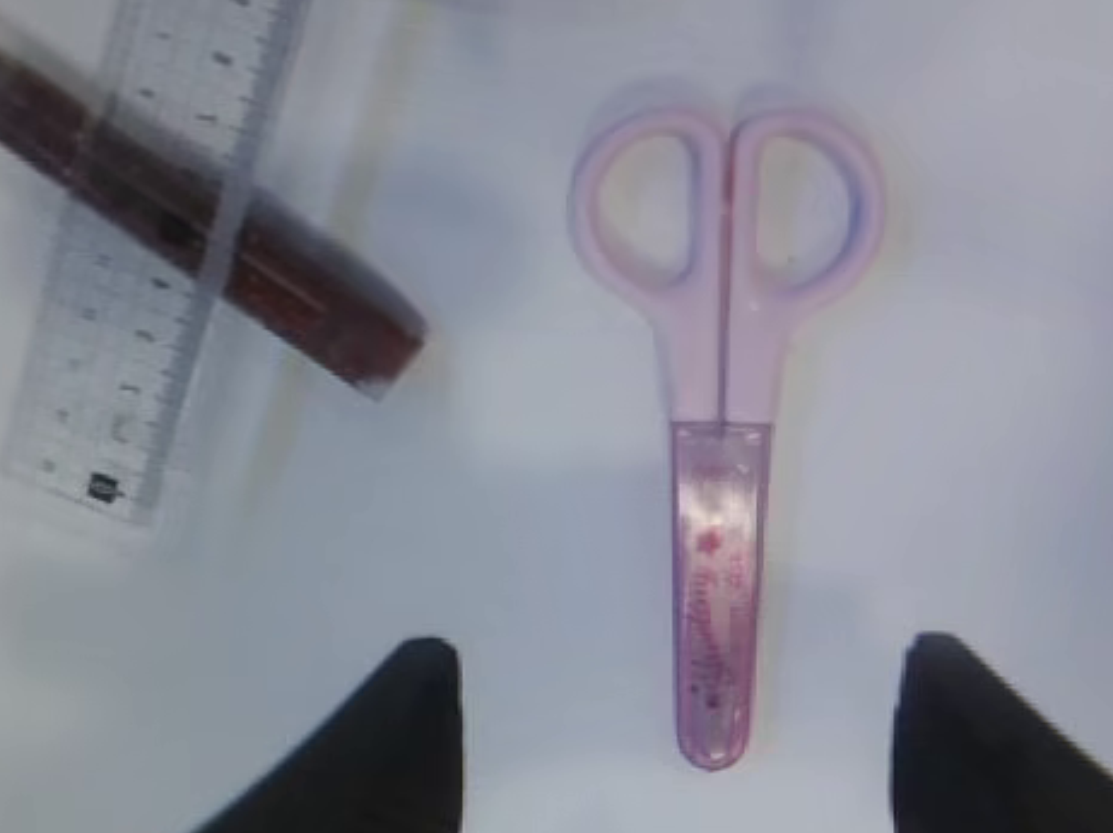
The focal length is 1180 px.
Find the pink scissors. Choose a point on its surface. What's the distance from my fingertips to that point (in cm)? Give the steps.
Where the fingertips would meet: pixel (676, 718), depth ≈ 12.0 cm
Pink scissors: pixel (721, 434), depth ≈ 21.1 cm
Ahead = object depth − fingertip depth = 21.1 − 12.0 = 9.1 cm
Right of the fingertips ≈ 1.0 cm
Down from the fingertips ≈ -2.7 cm
Straight-line distance = √(ahead² + right² + down²) = √(9.1² + 1.0² + (-2.7)²) = 9.5 cm
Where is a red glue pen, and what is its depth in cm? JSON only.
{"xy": [145, 193], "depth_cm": 21.0}
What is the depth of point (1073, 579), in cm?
21.6
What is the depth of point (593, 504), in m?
0.22
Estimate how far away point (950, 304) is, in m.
0.21
